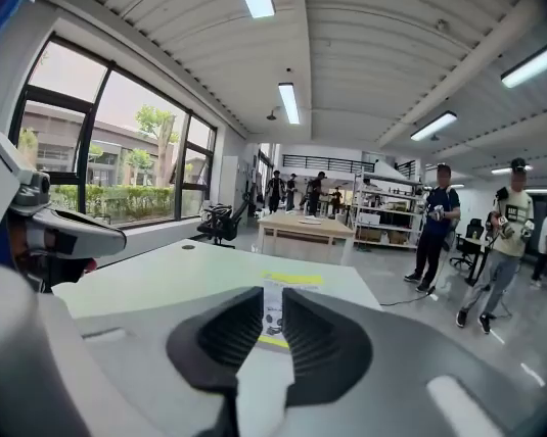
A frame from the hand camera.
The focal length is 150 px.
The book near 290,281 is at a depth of 0.4 m.
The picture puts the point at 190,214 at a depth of 3.1 m.
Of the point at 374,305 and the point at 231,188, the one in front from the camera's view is the point at 374,305.
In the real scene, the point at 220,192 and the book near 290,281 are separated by 3.4 m, point to point.
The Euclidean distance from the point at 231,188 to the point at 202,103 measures 1.9 m.
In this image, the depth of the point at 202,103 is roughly 2.4 m.
